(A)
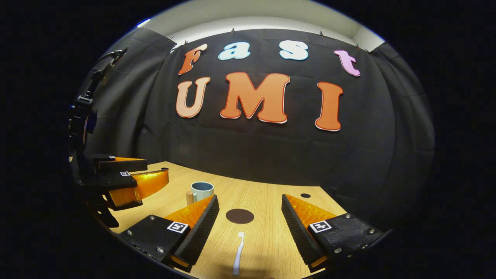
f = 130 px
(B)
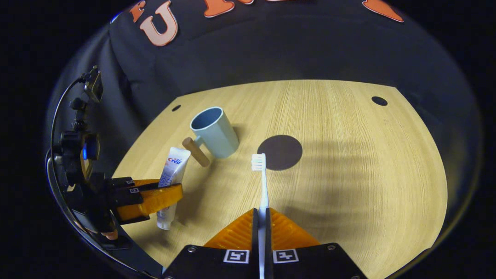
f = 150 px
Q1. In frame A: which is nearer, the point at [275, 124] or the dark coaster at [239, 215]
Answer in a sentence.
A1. The dark coaster at [239, 215] is in front.

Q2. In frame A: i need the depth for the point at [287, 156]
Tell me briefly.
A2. Estimated at 63.0 cm.

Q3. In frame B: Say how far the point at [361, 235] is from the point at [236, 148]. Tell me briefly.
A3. Close to 32.5 cm.

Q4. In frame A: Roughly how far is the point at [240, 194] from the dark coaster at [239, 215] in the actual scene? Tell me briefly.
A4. 16.3 cm or so.

